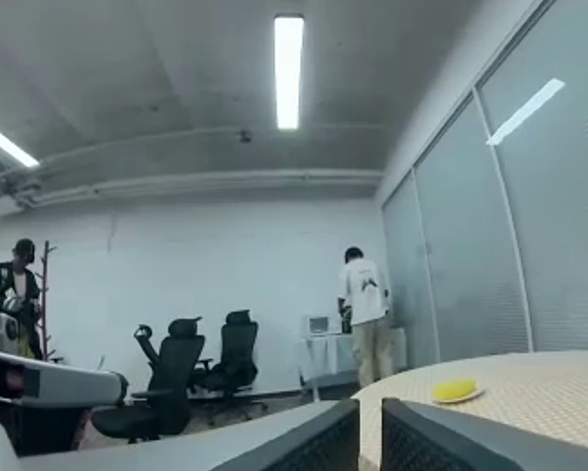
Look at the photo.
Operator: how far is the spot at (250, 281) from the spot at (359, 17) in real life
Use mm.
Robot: Around 3048 millimetres
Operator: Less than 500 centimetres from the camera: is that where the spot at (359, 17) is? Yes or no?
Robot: Yes
